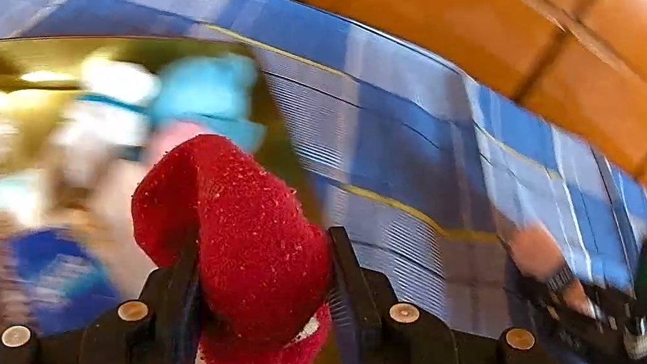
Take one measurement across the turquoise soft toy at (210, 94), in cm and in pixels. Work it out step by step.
Physical size ≈ 6.4 cm
Edges: (159, 80), (250, 105)
Size in pixels = √((250 - 159)² + (105 - 80)²) = 94 px
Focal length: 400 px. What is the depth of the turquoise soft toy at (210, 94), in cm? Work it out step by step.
Distance = focal length · physical size / size in pixels = 400 · 6.4 / 94 = 27.2 cm
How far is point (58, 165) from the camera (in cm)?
22.2
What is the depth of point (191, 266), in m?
0.095
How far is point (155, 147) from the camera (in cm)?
23.4
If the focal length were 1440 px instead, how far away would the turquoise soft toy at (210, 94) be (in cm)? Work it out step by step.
Distance = focal length · physical size / size in pixels = 1440 · 6.4 / 94 = 98.0 cm
